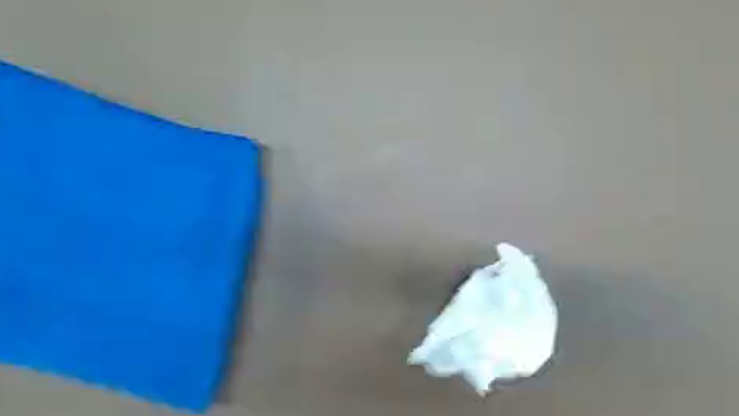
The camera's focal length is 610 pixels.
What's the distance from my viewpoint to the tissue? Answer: 396 millimetres
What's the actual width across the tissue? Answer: 74 millimetres
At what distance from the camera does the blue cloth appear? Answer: 378 millimetres
